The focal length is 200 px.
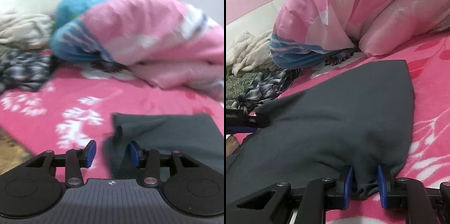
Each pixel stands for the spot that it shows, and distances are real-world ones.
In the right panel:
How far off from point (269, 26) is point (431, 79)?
110.5 cm

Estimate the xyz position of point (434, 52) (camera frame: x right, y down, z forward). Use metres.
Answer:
(0.161, -0.103, 0.313)

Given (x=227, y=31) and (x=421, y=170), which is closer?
(x=421, y=170)

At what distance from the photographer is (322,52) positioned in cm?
54.8

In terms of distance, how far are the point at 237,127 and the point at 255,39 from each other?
69.7 centimetres

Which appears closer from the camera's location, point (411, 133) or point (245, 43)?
point (411, 133)

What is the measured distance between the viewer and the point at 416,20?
1.185ft

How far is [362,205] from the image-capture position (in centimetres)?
13.5

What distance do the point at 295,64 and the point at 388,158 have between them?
20.58 inches

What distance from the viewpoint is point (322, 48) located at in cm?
53.4

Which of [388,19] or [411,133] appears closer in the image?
[411,133]

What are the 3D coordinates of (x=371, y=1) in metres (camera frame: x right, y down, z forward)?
(0.061, -0.223, 0.371)

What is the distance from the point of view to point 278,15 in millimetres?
492

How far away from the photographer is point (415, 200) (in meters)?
0.07

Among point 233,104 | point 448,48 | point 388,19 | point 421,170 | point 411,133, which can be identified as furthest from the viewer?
point 233,104

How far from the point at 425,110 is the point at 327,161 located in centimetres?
11.1

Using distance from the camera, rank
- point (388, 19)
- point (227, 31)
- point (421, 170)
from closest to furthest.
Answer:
point (421, 170) < point (388, 19) < point (227, 31)

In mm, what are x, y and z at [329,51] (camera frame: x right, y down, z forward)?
(-26, -162, 542)

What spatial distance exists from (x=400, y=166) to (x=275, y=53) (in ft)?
1.69

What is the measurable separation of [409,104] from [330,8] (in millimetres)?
306

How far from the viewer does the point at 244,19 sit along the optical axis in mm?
1021

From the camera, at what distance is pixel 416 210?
0.214ft

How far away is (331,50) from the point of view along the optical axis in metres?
0.54
